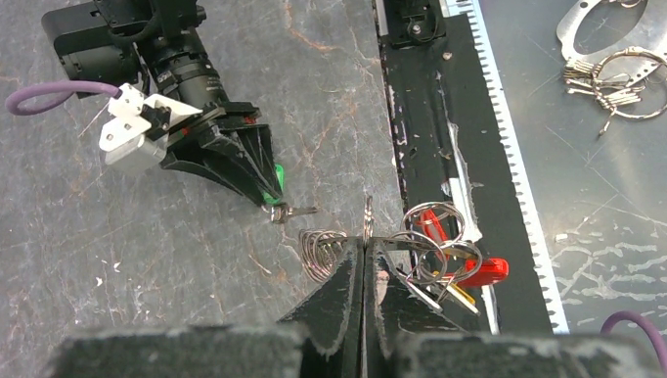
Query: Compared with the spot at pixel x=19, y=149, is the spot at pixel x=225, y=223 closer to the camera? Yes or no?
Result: Yes
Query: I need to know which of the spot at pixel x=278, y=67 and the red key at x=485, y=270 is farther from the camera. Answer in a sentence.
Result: It would be the spot at pixel x=278, y=67.
